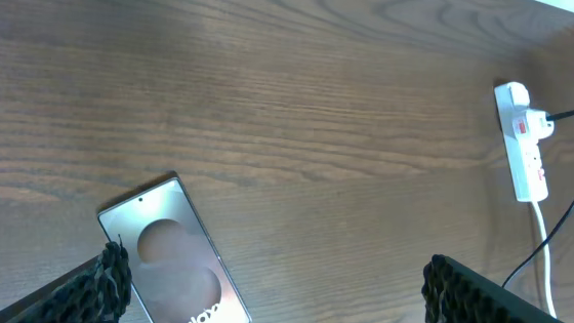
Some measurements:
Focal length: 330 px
lateral/vertical alignment correction for the phone at (183, 287)
Answer in mm. Answer: It needs 92 millimeters to the left and 173 millimeters down.
Tell me how much farther the gripper must advance to line up with the phone at (183, 287). Answer in mm. Answer: About 152 millimeters along the axis.
